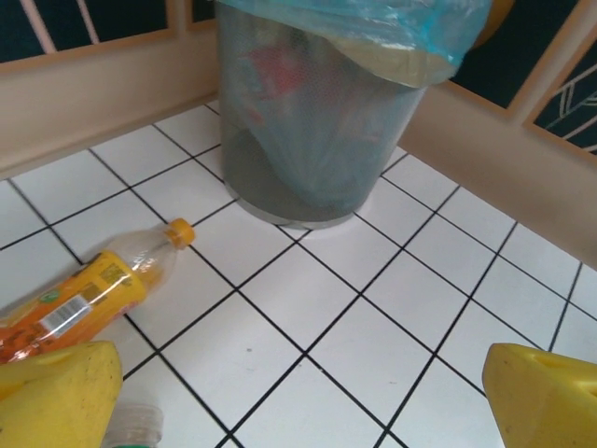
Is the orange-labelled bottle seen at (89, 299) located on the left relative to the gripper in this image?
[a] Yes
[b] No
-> [a] Yes
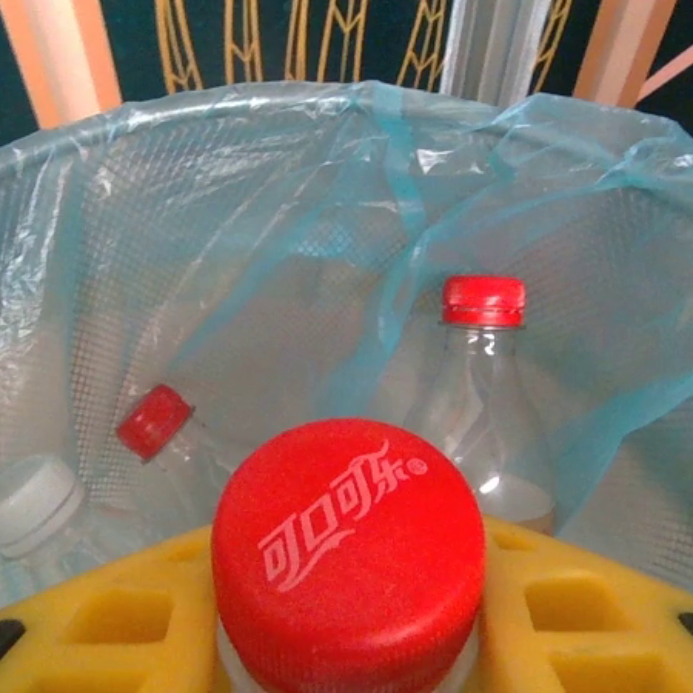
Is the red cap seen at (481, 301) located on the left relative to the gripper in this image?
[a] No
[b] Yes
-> [a] No
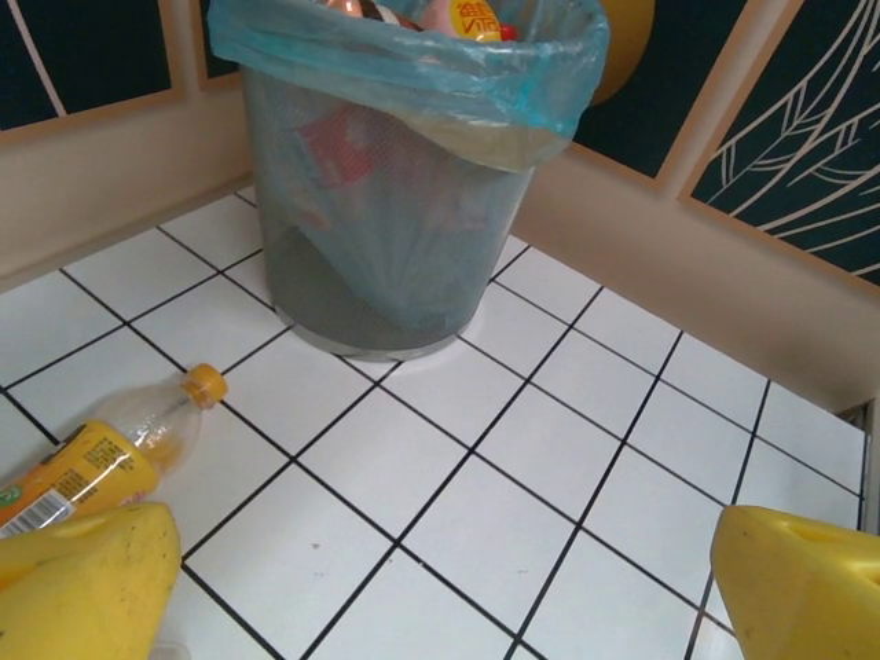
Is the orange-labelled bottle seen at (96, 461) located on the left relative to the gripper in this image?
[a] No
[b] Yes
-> [b] Yes
